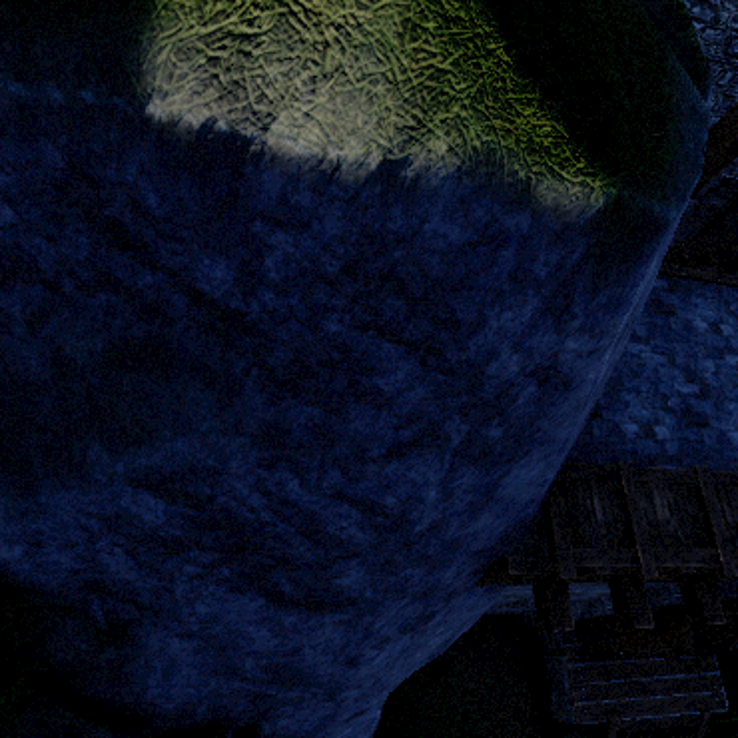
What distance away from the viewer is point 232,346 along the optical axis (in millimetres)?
3515

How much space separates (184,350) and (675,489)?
18.5ft

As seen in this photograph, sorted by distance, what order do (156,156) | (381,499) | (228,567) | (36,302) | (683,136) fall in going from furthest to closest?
(228,567), (381,499), (683,136), (36,302), (156,156)

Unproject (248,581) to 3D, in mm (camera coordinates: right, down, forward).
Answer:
(-861, 1521, 4822)

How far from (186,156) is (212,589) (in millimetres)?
3239

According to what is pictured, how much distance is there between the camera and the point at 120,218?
9.94ft

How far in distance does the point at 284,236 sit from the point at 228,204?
0.29 m

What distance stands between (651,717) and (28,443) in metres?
11.2

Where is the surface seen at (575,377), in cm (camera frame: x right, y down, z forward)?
(140, 5, 427)

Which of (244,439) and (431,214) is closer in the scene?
(431,214)

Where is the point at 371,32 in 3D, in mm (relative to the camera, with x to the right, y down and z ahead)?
(14, -1441, 2627)

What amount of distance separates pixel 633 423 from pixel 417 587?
3.18 meters

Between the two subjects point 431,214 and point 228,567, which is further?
point 228,567

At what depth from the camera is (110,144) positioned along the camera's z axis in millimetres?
2771

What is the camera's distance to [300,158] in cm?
274

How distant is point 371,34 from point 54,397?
2.56 meters

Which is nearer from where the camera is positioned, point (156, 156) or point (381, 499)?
point (156, 156)

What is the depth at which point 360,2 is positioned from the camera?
2600 millimetres

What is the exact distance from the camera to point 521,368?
380 cm

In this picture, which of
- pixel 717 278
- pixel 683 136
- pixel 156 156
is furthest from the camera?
pixel 717 278

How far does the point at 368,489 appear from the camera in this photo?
14.1 feet

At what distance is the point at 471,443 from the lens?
13.9 feet

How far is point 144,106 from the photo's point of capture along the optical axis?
2.65 meters
